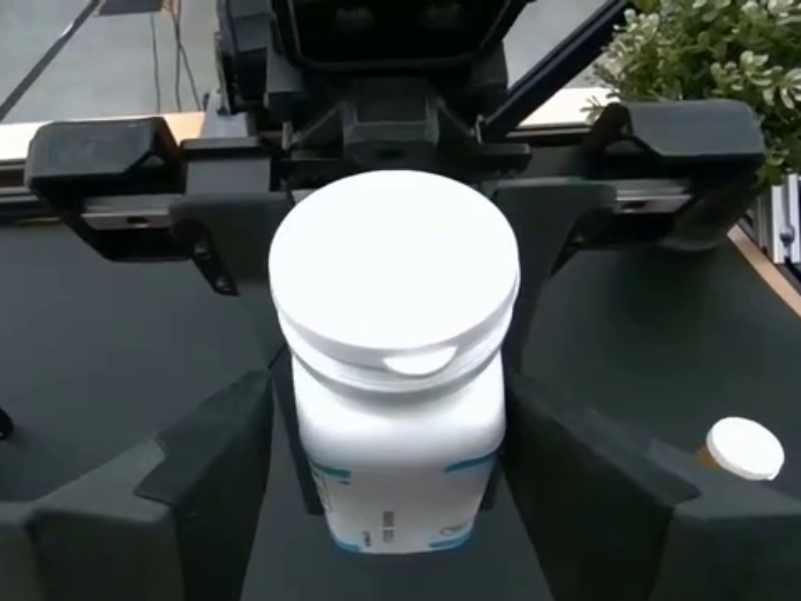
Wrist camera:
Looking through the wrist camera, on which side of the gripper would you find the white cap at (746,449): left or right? Right
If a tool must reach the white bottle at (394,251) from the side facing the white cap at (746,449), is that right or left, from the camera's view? Right
